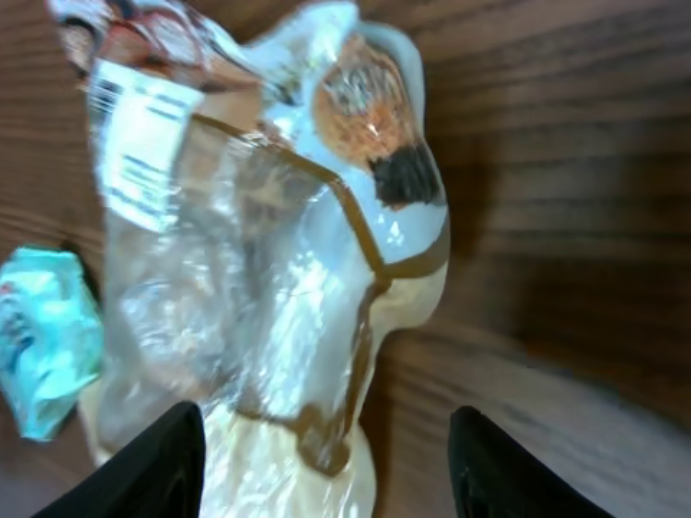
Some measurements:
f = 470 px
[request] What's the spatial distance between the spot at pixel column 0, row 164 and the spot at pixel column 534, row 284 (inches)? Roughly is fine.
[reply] Best guess: 11 in.
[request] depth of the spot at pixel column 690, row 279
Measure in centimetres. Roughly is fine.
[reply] Depth: 9 cm.
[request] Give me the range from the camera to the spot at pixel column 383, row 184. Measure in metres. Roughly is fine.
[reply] The spot at pixel column 383, row 184 sits about 0.10 m away.
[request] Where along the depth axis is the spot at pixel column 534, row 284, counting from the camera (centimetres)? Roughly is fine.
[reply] 11 cm from the camera.
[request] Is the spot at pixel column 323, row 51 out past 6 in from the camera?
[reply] No.
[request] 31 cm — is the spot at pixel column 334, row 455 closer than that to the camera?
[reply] Yes.
